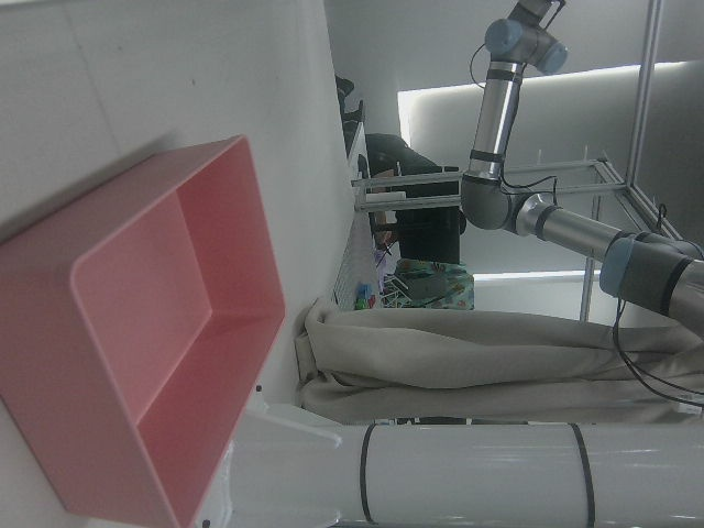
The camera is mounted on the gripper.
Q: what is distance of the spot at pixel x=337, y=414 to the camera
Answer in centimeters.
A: 100.6 centimeters
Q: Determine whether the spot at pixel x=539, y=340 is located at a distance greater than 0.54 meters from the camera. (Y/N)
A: Y
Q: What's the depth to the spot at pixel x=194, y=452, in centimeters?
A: 45.7 centimeters
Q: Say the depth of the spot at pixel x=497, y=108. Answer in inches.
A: 46.7 inches
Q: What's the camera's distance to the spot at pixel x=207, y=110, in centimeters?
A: 69.2 centimeters
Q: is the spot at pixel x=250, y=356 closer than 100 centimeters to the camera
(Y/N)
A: Y
